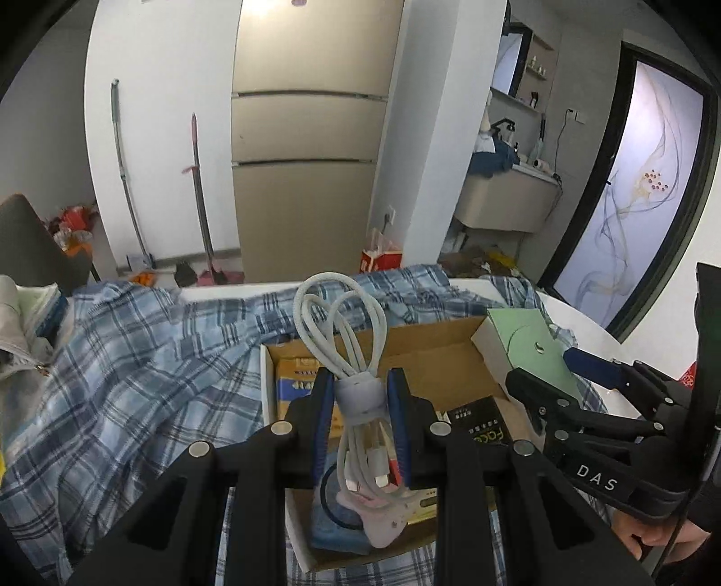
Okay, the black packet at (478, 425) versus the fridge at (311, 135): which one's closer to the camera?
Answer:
The black packet.
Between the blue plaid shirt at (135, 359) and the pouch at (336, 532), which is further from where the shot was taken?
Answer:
The blue plaid shirt.
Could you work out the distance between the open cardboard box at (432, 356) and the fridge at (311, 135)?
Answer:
83.1cm.
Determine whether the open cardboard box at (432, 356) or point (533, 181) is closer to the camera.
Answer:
The open cardboard box at (432, 356).
